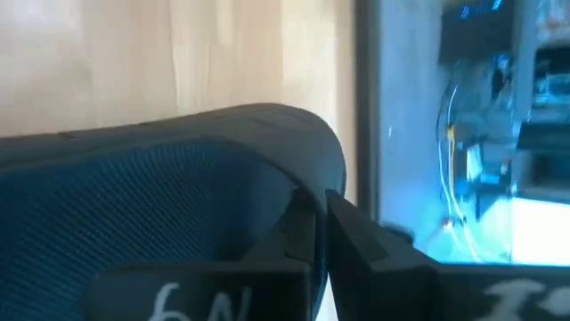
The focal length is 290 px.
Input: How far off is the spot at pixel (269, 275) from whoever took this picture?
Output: 3.6 cm
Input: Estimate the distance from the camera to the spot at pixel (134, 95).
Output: 17.0 cm
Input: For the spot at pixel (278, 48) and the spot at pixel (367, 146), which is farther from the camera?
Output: The spot at pixel (367, 146)
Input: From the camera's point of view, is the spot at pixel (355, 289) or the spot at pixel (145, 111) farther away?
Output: The spot at pixel (145, 111)
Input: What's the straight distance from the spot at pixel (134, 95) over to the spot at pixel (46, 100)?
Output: 4.1 cm
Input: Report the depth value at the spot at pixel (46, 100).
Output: 14.4 cm
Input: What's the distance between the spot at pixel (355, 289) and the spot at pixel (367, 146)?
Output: 28.3 cm
